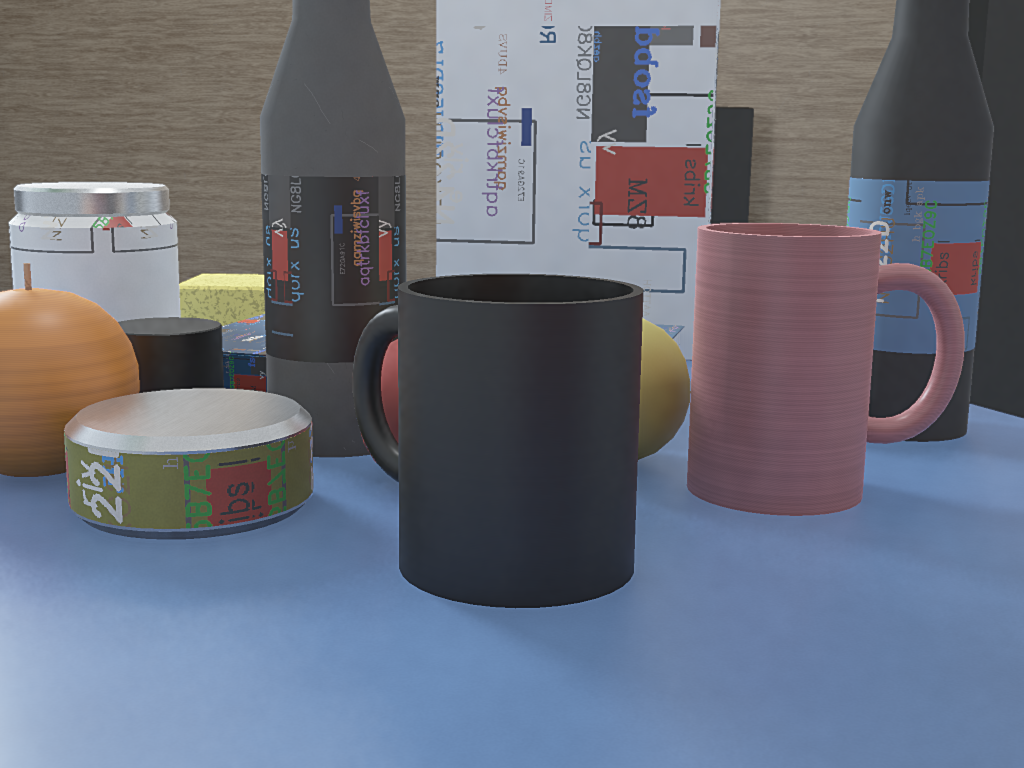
Find the depth of the mug @ [799, 364]. (Unit: centimeters) Tell me briefly. The camera is 43.3 centimeters from the mug @ [799, 364].
distance from the mug @ [799, 364] to the can @ [189, 462]? (Unit: centimeters) Tell me briefly. About 21.0 centimeters, straight-line.
distance camera the can @ [189, 462]
(Unit: centimeters) Tell me briefly. 40.2 centimeters.
Estimate the extra distance from the camera to the point at [734, 157] compared with the point at [539, 561]. (Unit: centimeters) Tell me briefly. That's about 271.9 centimeters.
